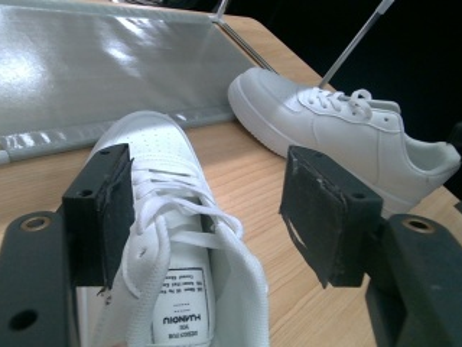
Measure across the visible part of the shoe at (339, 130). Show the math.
Physical span ≈ 25.0 cm
Edges: (243, 74), (436, 187)
Apparent span = sqrt((436 - 243)^2 + (187 - 74)^2) = 224 px
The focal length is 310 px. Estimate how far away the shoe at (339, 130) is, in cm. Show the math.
Distance = focal length * physical span / apparent span = 310 * 25.0 / 224 = 34.6 cm
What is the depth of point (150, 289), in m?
0.133
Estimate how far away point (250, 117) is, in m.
0.388
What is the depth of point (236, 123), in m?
0.415
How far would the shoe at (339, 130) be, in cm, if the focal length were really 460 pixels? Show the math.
Distance = focal length * physical span / apparent span = 460 * 25.0 / 224 = 51.3 cm
